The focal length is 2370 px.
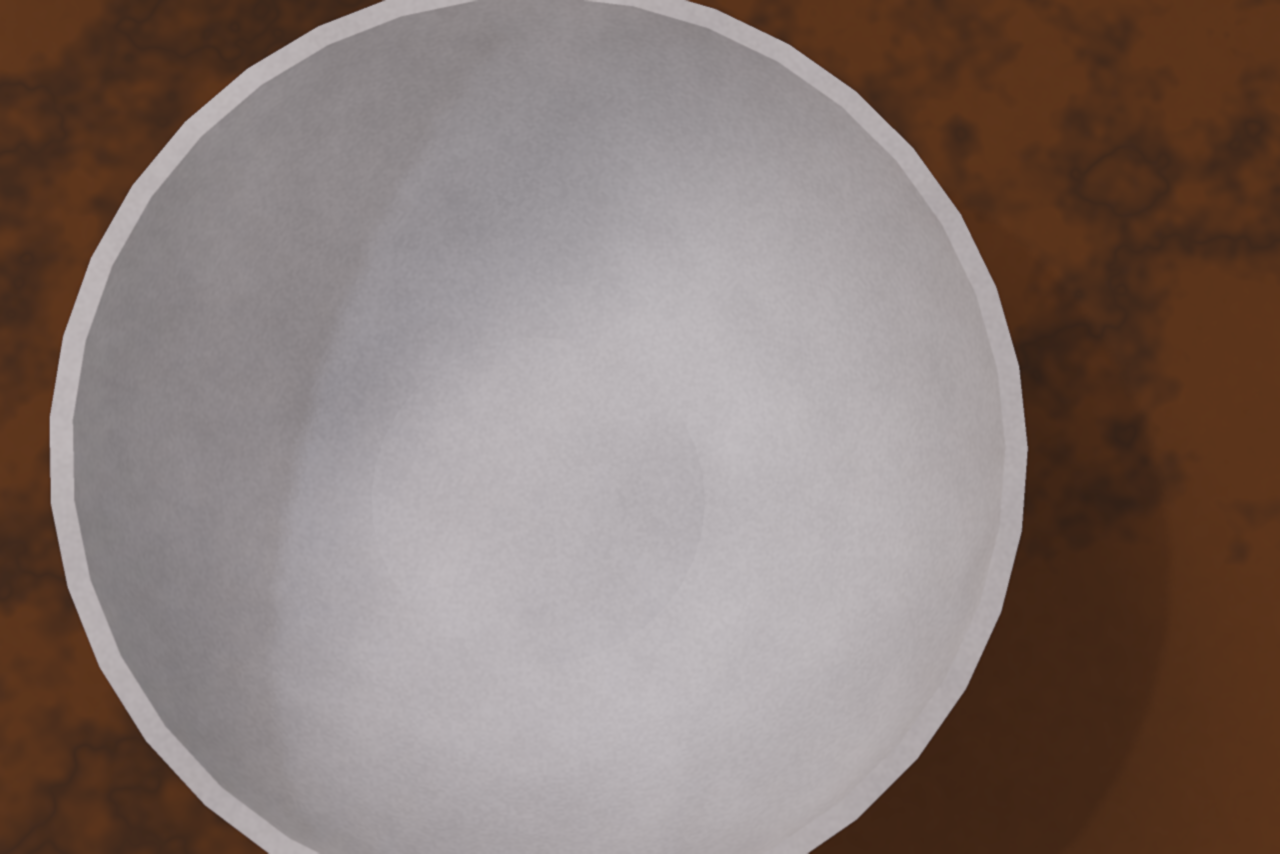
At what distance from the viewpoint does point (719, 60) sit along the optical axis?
13.27 inches

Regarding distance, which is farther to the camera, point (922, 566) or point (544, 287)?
point (544, 287)

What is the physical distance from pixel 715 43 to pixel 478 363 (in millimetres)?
66

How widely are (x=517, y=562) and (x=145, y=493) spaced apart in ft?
0.192

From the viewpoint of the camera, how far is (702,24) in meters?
0.331

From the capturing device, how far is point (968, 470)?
33.3 centimetres

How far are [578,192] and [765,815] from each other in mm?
100

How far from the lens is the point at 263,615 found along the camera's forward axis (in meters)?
0.348

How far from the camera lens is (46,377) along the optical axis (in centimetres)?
36.7

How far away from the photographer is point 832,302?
13.98 inches

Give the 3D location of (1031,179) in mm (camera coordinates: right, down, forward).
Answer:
(63, -40, 383)

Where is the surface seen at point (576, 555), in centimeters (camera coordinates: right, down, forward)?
(-1.0, 2.0, 36.2)

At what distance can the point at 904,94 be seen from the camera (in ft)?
1.263

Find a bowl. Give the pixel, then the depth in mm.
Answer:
(538, 440), 365 mm

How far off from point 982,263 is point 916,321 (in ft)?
0.063

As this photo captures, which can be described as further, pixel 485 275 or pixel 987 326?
pixel 485 275

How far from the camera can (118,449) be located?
33.0cm

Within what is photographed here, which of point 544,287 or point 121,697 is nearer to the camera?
point 121,697
